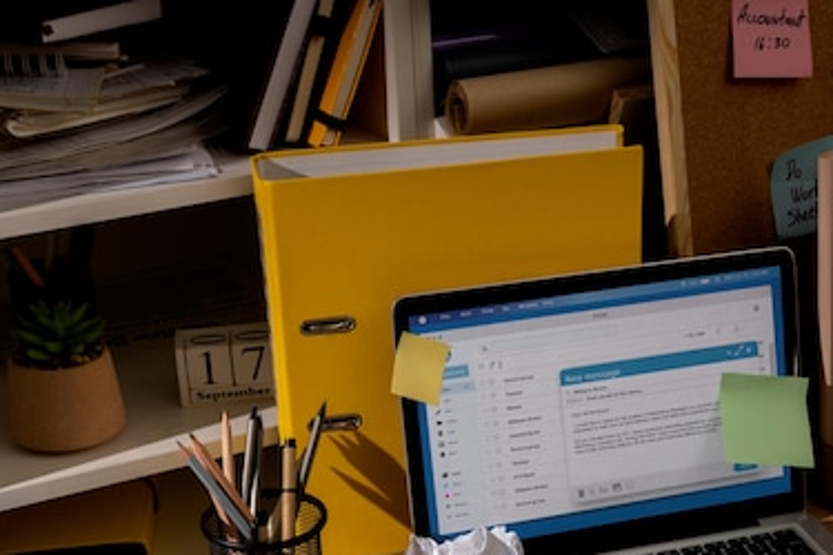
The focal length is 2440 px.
The span of the file folder at (403, 251) along its longest direction is thirty-two centimetres.
The 3D distance between the laptop at (620, 478) and the file folder at (403, 251) comes to twenty-four centimetres.
The camera depth at the file folder at (403, 251) is one hundred eighty-two centimetres.
